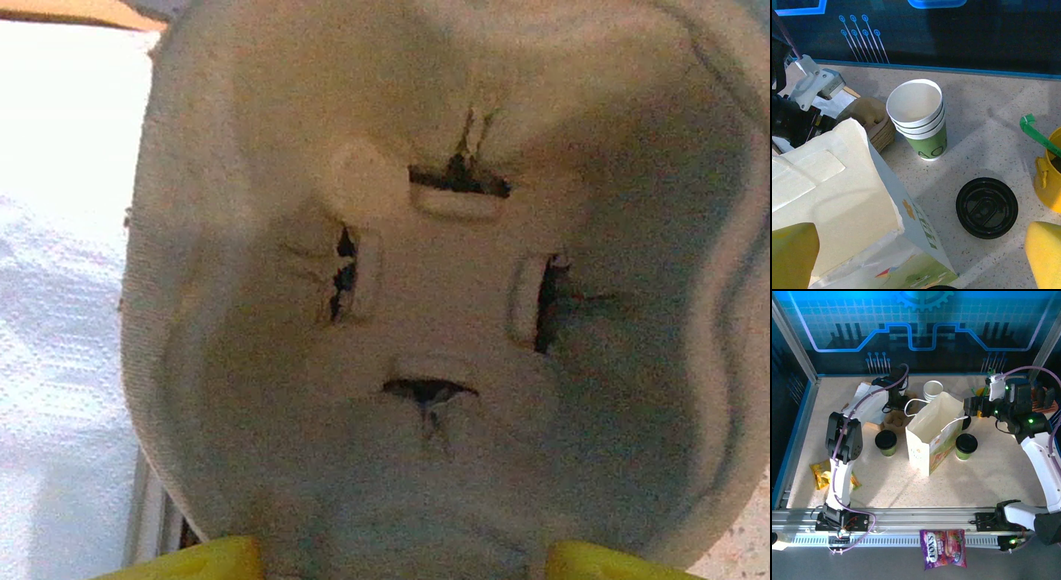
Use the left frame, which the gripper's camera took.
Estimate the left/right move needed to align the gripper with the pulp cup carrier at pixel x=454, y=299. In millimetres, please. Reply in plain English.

11 mm right, roughly.

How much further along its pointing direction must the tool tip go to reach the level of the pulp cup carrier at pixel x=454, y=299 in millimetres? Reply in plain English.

54 mm from the fingertips.

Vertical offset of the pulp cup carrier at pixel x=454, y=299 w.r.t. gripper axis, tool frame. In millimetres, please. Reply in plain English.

Just 26 mm up.

